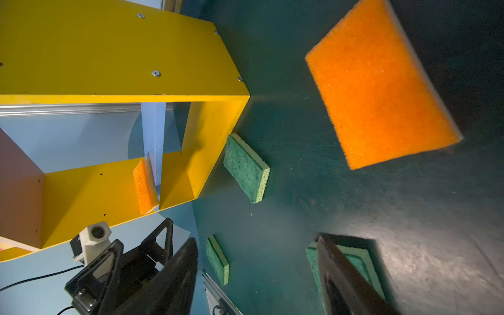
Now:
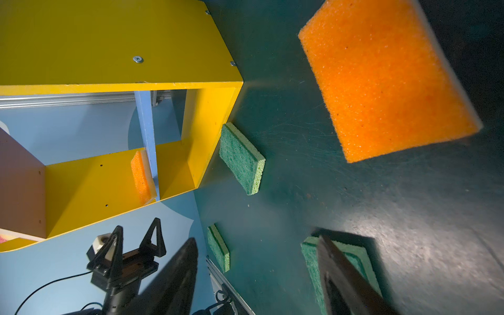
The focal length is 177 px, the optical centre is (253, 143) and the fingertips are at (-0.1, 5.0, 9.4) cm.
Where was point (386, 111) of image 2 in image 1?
[384, 124]
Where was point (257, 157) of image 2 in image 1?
[263, 166]
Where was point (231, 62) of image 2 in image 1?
[239, 77]
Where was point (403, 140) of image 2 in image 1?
[399, 149]
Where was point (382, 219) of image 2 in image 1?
[382, 222]
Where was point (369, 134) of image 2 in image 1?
[369, 144]
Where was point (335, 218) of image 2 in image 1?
[339, 223]
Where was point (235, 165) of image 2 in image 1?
[240, 174]
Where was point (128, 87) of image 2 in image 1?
[146, 98]
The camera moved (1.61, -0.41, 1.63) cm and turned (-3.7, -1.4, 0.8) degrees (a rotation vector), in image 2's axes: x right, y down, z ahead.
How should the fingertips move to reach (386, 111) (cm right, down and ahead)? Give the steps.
Match in image 1: (384, 124)
Lens distortion: small
Without the rotation = (384, 124) rotated by (3.7, 1.4, -0.8) degrees = (392, 110)
Disparity in x = 392 - 386 = 6 px, too small to triangulate
Depth ≈ 11.5 cm
Right of the camera = (x - centre x) * depth / focal length = (386 - 253) * 11.5 / 177 = 8.6 cm
Down from the camera = (y - centre y) * depth / focal length = (111 - 143) * 11.5 / 177 = -2.1 cm
From the fingertips = (right, down, depth) - fingertips = (8.6, -2.1, 11.5) - (-0.1, 5.0, 9.4) = (8.7, -7.1, 2.1) cm
If I closed now, would that point be between the fingertips? no
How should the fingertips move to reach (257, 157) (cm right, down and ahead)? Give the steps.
Match in image 1: (263, 166)
Lens distortion: small, but non-square pixels can throw off triangulation
Depth ≈ 26.7 cm
Right of the camera ≈ 0.6 cm
Down from the camera ≈ 1.9 cm
From the fingertips = (right, down, depth) - fingertips = (0.6, 1.9, 26.7) - (-0.1, 5.0, 9.4) = (0.7, -3.1, 17.3) cm
If I closed now, would that point be between the fingertips? no
